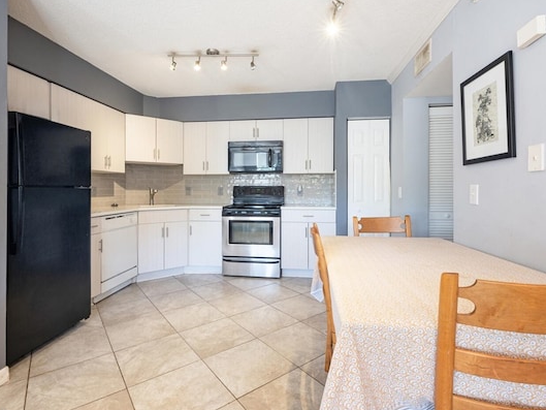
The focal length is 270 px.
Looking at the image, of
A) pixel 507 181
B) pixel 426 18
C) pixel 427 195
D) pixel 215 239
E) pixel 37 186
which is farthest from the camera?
pixel 215 239

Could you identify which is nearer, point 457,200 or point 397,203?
point 457,200

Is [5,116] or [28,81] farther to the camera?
[28,81]

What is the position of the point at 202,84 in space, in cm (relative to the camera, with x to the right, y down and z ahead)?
(-91, -156, 352)

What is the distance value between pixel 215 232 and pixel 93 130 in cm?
183

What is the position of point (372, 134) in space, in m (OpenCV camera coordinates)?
(1.23, -0.88, 3.46)

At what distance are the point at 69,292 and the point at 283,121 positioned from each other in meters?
3.07

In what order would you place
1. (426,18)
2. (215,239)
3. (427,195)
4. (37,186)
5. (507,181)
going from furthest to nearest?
(215,239)
(427,195)
(426,18)
(37,186)
(507,181)

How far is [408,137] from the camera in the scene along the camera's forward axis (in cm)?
298

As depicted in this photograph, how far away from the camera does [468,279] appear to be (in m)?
1.02

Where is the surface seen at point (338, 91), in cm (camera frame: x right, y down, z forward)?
(81, -143, 349)

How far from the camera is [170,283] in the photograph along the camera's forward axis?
334cm

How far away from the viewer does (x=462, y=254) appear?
1.48 m

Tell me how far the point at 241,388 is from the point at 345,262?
97 cm

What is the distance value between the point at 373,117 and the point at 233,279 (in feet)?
8.82

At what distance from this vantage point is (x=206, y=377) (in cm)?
163

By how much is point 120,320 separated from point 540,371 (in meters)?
2.69

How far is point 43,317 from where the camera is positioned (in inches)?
73.3

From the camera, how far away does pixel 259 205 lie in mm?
3997

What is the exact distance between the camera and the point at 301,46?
2625 mm

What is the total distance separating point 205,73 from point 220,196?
171 cm

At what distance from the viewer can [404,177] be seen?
3.01m

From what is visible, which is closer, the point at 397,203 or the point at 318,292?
the point at 318,292
